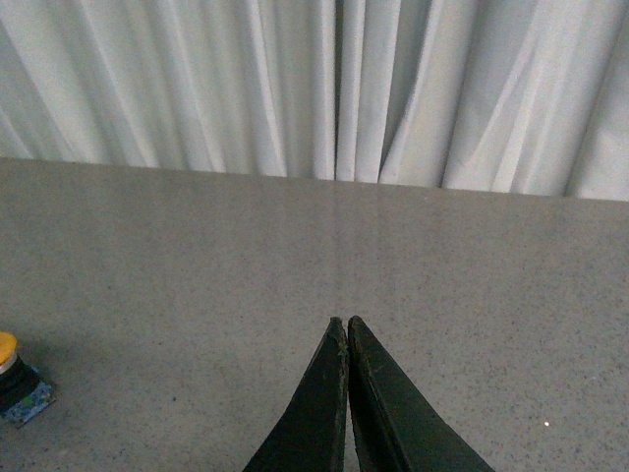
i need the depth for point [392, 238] 521 mm from the camera.
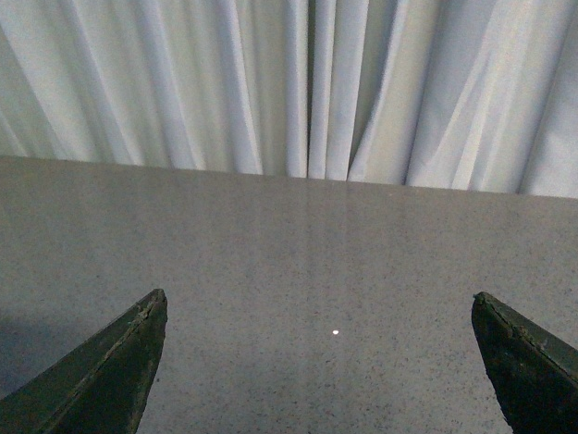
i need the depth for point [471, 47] 472 mm from the camera.
